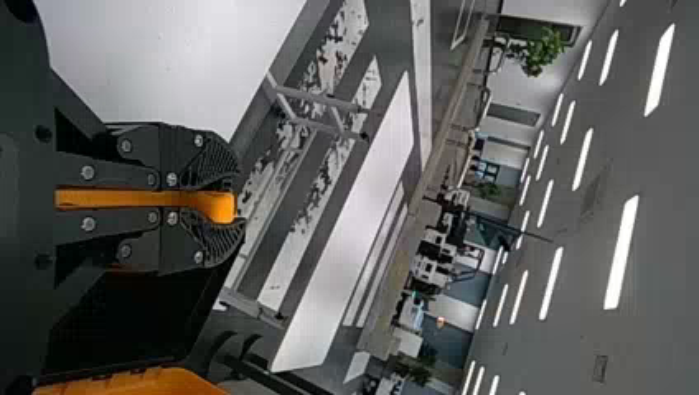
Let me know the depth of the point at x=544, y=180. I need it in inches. 339.4
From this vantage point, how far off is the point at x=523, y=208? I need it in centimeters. 945.5
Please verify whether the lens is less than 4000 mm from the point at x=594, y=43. No.
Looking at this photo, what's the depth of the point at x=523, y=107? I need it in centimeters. 956.1
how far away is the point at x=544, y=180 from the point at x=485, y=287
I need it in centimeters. 455.7
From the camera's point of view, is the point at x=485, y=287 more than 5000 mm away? Yes.
